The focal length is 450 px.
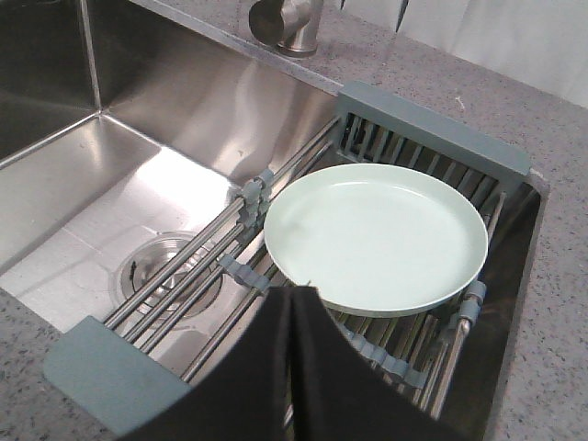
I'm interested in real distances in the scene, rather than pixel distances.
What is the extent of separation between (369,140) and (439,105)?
7.8 cm

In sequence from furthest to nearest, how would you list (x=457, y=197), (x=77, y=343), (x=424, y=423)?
(x=457, y=197) → (x=77, y=343) → (x=424, y=423)

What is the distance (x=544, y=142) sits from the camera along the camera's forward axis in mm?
429

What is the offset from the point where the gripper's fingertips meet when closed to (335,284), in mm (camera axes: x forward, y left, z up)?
(216, -31, -28)

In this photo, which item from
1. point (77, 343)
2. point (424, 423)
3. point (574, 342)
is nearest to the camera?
point (424, 423)

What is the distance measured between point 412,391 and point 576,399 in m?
0.098

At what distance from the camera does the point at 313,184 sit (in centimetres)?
41.5

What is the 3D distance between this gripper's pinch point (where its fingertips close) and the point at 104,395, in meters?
0.124

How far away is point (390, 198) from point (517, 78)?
0.832 feet

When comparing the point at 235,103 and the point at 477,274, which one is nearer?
the point at 477,274

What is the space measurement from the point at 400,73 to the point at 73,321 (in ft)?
1.362

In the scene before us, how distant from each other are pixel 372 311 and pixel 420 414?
25.7 centimetres

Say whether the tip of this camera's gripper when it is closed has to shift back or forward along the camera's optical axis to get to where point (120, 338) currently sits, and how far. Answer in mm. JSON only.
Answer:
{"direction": "forward", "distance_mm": 98}

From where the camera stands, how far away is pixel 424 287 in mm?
332

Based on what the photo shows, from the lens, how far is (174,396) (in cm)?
20.2

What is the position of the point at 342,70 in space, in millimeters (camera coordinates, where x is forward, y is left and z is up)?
(484, -52, 144)

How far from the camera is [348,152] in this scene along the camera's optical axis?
470 mm

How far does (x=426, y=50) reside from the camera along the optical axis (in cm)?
55.4

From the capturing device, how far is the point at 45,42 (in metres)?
0.553

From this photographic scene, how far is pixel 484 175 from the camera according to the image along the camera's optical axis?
41.8cm

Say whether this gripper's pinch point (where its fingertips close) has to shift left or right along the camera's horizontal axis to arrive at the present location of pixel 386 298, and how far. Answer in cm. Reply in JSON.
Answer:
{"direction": "right", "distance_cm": 6.6}

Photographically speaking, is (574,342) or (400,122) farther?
(400,122)

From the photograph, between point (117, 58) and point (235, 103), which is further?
point (117, 58)

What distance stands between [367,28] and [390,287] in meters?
0.373

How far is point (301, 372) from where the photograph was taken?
80mm

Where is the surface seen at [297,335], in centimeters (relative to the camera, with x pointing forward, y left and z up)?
(9.3, -0.1, -2.6)

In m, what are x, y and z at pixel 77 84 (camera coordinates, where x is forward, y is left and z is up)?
(0.616, 0.288, 0.162)
